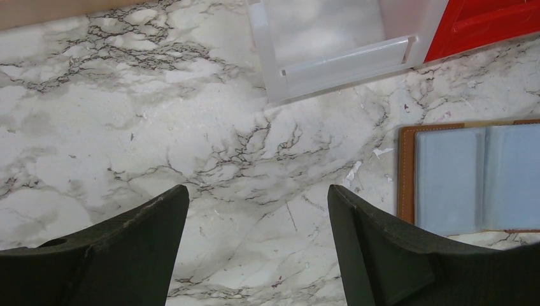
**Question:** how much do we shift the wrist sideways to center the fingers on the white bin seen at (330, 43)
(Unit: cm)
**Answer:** Right by 5.7 cm

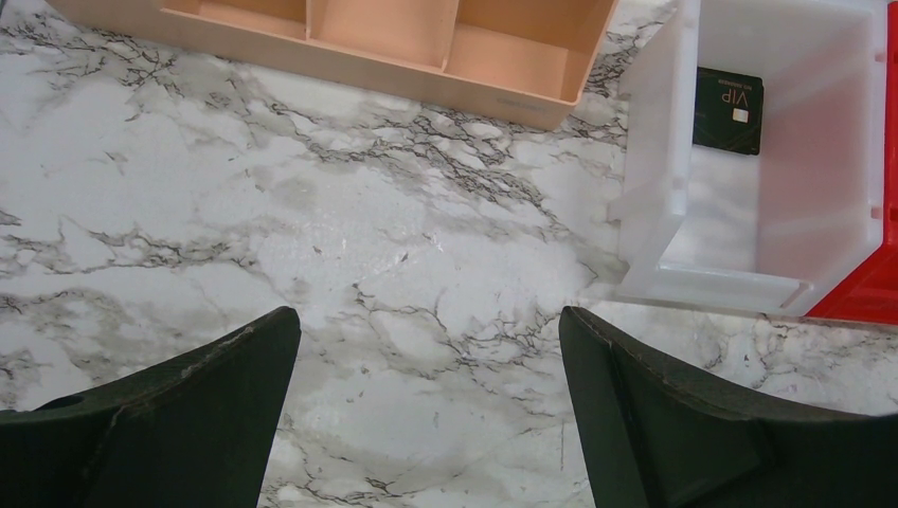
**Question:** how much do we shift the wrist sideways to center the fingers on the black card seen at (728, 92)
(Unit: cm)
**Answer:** Right by 20.3 cm

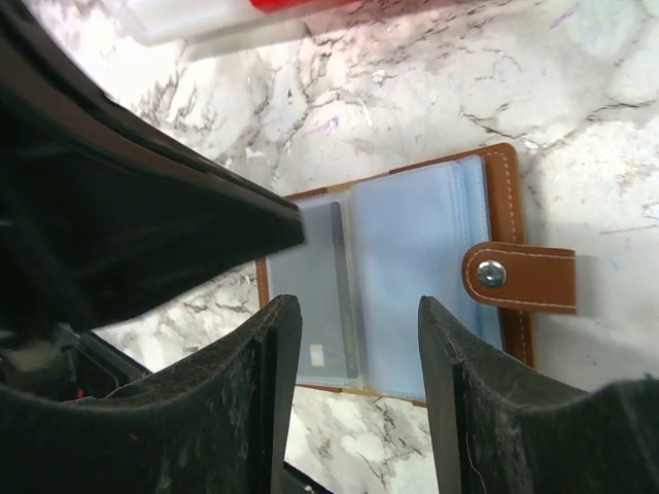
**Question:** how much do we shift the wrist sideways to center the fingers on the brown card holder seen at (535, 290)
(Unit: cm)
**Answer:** Right by 5.8 cm

